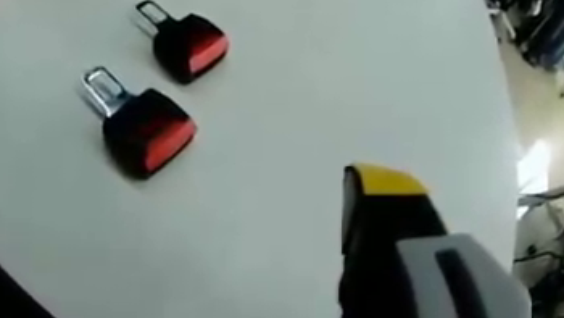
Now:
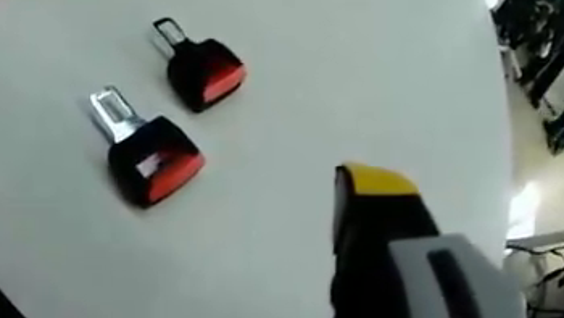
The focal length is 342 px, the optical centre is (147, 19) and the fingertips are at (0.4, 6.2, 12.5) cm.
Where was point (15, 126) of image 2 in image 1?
[9, 114]
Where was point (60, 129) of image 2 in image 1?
[52, 113]
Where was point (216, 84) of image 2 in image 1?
[201, 56]
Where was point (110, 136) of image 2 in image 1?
[102, 112]
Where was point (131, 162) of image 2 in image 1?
[124, 134]
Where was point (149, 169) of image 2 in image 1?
[143, 140]
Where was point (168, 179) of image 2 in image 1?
[162, 149]
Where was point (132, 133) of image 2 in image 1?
[123, 106]
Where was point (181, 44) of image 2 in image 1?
[163, 22]
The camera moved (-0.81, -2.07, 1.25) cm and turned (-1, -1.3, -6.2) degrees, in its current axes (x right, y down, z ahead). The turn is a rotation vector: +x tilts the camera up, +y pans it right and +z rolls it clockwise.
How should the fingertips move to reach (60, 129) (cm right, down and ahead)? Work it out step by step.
Same point in image 1: (52, 113)
Lens distortion: too large to triangulate
Depth by eye ≈ 22.6 cm
Right of the camera ≈ -6.1 cm
Down from the camera ≈ 7.8 cm
From the fingertips = (right, down, depth) - fingertips = (-6.1, 7.8, 22.6) - (0.4, 6.2, 12.5) = (-6.5, 1.6, 10.1) cm
Between the fingers? no
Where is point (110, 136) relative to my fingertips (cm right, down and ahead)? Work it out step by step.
Same point in image 1: (102, 112)
Lens distortion: small
Corrected for the turn = (102, 112) rotated by (1, 1.3, 6.2) degrees = (101, 100)
Disparity in y = 100 - 136 = -36 px
Pixels from centre = 100 - 19 = 81 px
Depth = (focal length · move down - pixels from centre · move ahead) / disparity = (342 · (-2.07) - 81 · 1.25) / (-36) = (-707.94 - 101.25) / (-36) = -809.19 / (-36) = 22.5 cm
Right of the camera ≈ -2.5 cm
Down from the camera ≈ 8.1 cm
From the fingertips = (right, down, depth) - fingertips = (-2.5, 8.1, 22.5) - (0.4, 6.2, 12.5) = (-2.9, 1.9, 10.0) cm
Between the fingers? no
